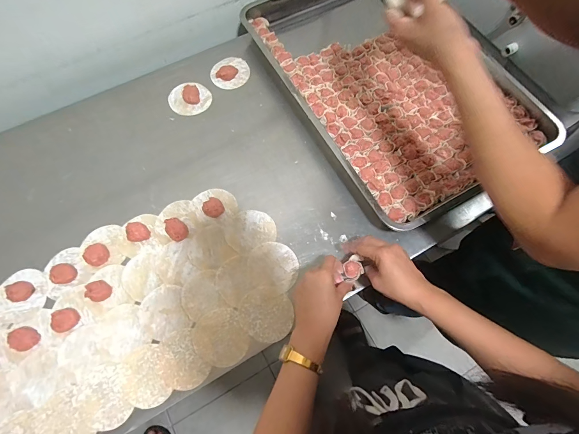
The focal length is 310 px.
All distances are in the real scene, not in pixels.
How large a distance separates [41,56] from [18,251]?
0.37 meters

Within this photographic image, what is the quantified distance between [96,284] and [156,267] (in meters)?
0.09

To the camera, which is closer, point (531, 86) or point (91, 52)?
point (91, 52)

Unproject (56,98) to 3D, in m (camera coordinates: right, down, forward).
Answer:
(-0.477, -0.242, 0.632)

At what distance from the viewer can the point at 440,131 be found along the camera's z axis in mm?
579

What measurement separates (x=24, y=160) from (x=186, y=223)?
0.36 metres

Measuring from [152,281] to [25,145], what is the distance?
402 millimetres

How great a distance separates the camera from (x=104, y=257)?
1.659ft

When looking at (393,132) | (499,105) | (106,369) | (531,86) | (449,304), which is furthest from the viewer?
(531,86)

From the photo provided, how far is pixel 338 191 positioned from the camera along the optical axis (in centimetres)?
57.2

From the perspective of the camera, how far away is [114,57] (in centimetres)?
65.7

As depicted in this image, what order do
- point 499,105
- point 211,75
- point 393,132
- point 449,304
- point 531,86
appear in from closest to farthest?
point 499,105
point 449,304
point 393,132
point 211,75
point 531,86

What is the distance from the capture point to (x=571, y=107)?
2.313 feet

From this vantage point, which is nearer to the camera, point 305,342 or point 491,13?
point 305,342

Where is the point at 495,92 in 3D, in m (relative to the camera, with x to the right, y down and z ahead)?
(0.229, -0.138, 0.345)

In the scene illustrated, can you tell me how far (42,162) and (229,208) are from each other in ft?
1.27

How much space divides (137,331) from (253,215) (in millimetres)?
258

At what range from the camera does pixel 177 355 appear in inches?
18.40

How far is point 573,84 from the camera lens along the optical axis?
670mm

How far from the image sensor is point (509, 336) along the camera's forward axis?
34.7 centimetres

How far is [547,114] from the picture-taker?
0.57 meters

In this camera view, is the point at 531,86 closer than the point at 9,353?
No

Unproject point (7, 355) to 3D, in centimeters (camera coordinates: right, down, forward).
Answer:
(-42.6, 21.0, 46.6)
